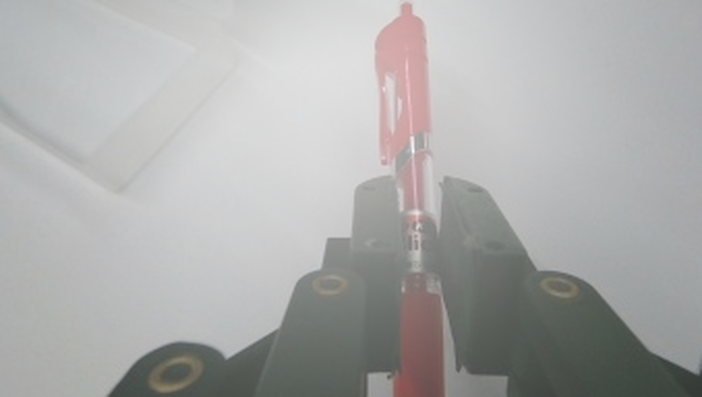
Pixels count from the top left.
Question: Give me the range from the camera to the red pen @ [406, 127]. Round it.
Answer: 10 centimeters

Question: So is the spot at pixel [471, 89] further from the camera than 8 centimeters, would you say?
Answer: Yes

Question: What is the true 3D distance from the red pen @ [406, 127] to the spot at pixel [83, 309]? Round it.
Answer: 12 centimeters

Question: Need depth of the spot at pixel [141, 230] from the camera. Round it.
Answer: 15 centimeters

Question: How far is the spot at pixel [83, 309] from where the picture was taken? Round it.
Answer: 14 centimeters

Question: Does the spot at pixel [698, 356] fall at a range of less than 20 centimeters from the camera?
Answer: Yes

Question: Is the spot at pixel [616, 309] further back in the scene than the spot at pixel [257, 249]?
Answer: No

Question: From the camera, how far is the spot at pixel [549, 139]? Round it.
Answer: 15 centimeters

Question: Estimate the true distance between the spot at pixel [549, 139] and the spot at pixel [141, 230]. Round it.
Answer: 14 centimeters

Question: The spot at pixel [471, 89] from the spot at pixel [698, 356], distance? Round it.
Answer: 11 centimeters

